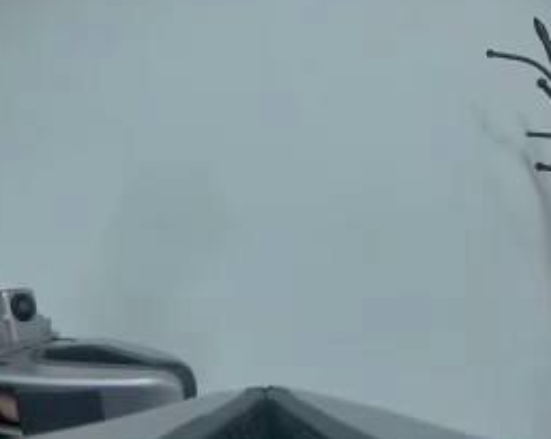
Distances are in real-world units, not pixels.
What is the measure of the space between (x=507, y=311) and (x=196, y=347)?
2.827 feet

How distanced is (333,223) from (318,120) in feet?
0.964

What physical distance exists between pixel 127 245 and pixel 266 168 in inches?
17.21

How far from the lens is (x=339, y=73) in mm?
911

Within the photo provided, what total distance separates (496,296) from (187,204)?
2.926 feet

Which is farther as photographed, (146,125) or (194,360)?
(146,125)

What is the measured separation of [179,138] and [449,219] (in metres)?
0.787

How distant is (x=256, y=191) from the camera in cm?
85.6

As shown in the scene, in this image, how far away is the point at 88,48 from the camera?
96.0 cm

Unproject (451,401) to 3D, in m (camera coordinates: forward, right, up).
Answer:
(0.749, 0.481, -0.491)

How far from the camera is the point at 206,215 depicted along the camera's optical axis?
84.7cm

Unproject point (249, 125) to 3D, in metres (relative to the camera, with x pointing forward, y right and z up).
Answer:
(0.889, -0.071, 0.265)

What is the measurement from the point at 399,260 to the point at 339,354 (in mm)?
290

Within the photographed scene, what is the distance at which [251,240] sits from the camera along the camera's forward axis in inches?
32.81

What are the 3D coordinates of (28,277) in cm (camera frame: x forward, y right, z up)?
(83.0, -75.0, -17.2)

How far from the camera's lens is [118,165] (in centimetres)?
87.9

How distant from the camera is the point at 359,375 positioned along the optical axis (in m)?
0.769

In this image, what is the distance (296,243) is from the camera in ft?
2.723

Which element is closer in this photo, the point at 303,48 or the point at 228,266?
the point at 228,266

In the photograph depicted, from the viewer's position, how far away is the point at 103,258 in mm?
833

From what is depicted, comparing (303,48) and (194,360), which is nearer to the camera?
(194,360)
